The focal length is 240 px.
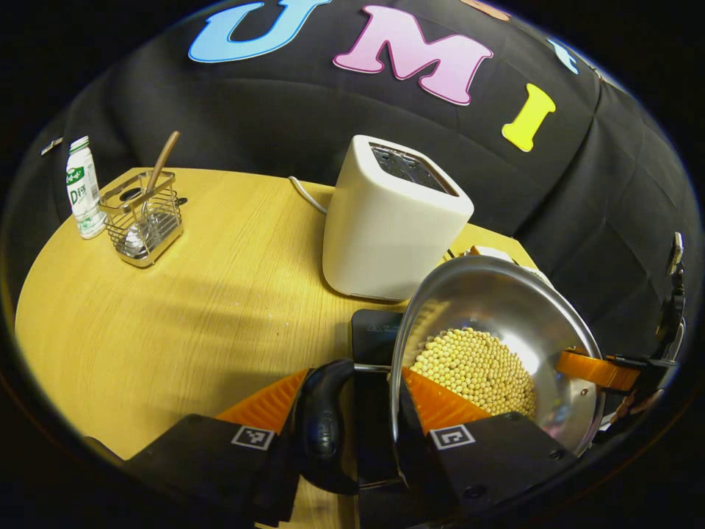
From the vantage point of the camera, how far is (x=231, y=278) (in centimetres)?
25.7

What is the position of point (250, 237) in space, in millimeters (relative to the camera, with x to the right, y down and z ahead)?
(-146, -44, 318)

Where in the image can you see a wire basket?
[142,217]

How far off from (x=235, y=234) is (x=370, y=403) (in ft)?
0.975

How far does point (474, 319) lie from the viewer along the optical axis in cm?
21.9

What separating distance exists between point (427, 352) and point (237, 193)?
1.385 ft

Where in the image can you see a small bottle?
(83, 187)

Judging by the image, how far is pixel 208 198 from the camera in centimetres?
35.7

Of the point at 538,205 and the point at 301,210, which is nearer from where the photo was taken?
the point at 301,210

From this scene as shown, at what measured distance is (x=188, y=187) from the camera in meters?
0.364

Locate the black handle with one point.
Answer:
(324, 419)

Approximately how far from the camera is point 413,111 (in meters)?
0.446

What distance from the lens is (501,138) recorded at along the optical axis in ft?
1.575

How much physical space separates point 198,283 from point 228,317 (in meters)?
0.064

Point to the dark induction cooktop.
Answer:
(374, 330)

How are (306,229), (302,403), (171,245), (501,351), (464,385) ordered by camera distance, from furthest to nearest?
(306,229), (171,245), (501,351), (464,385), (302,403)

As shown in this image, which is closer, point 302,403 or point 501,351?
point 302,403

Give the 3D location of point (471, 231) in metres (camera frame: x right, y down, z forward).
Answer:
(0.283, -0.090, 0.512)

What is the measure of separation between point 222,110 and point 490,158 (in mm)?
734

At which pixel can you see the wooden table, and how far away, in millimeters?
(177, 316), 196 millimeters

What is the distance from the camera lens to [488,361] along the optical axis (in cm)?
18.9

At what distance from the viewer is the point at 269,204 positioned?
1.288 feet

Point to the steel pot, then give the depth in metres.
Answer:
(529,308), 0.206 metres
